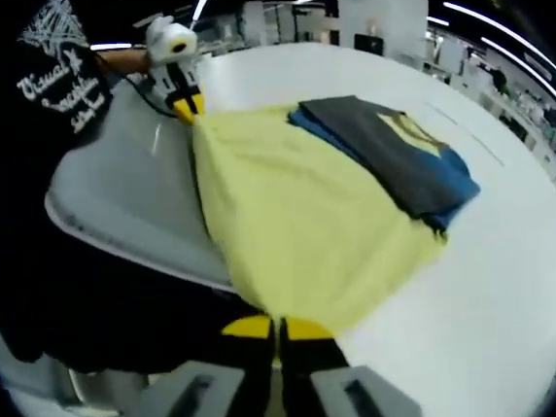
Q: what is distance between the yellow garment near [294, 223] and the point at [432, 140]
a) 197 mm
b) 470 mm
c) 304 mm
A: c
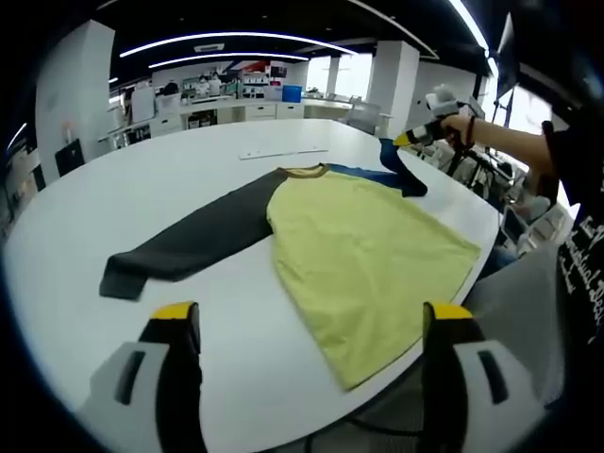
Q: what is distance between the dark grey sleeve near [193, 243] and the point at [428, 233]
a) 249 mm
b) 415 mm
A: b
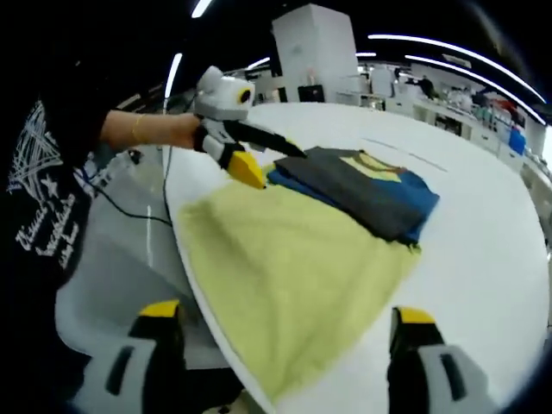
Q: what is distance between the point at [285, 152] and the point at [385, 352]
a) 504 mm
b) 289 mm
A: b
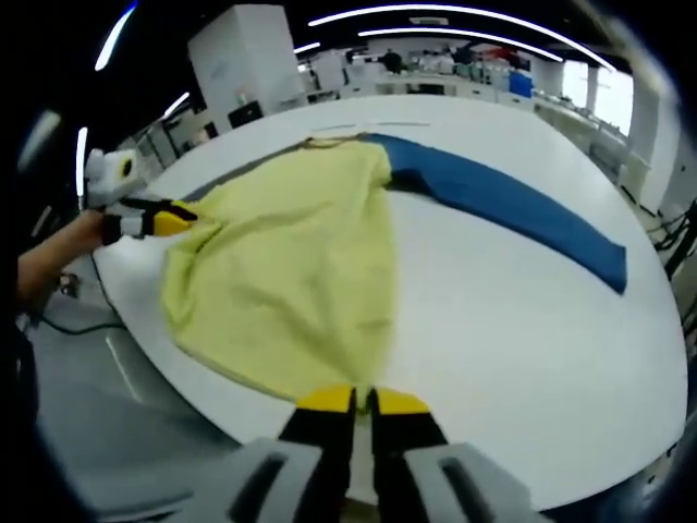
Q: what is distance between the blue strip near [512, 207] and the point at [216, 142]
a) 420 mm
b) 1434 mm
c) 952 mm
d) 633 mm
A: b
